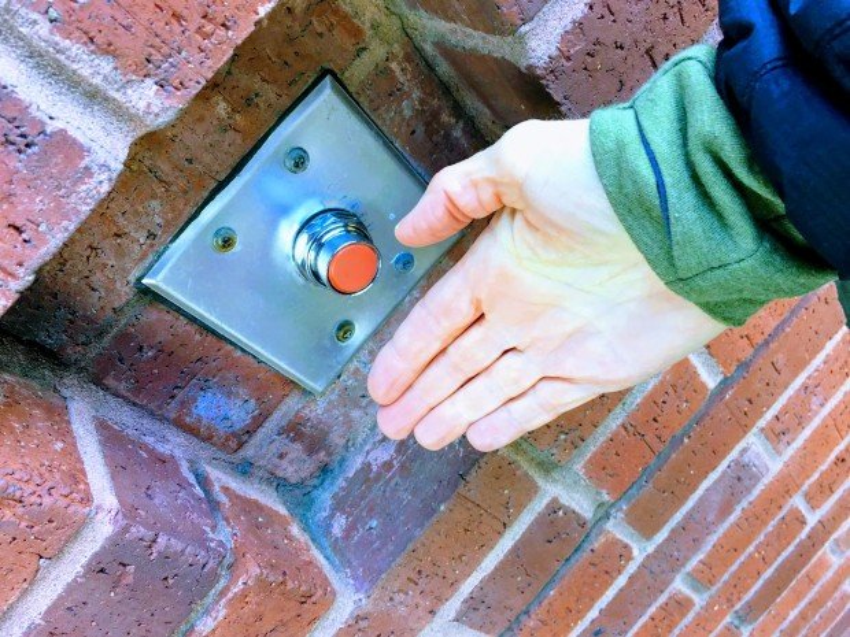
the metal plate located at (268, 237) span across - 114 mm
